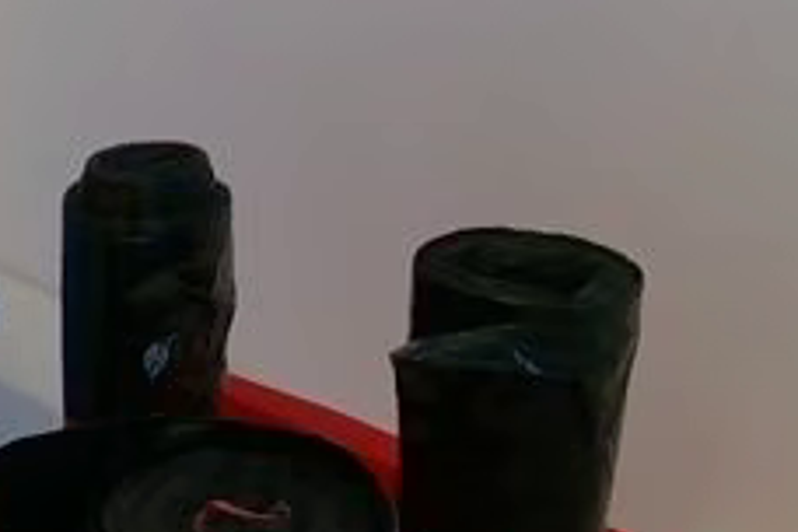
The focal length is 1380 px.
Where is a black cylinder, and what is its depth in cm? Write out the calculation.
Pixel: (145, 211)
Edge pixels: (64, 283), (232, 283)
Apparent size = 232 - 64 = 168 px
Actual size ~ 4.0 cm
Distance from the camera = focal length * actual size / apparent size = 1380 * 4.0 / 168 = 32.9 cm
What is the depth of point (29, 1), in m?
0.558
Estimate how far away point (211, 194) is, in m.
0.325
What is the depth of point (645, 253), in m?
0.428
